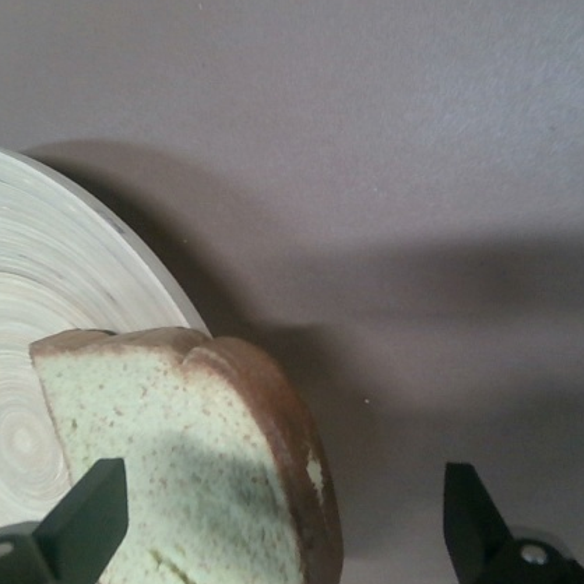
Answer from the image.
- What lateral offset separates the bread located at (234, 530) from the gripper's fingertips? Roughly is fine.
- left: 0.02 metres
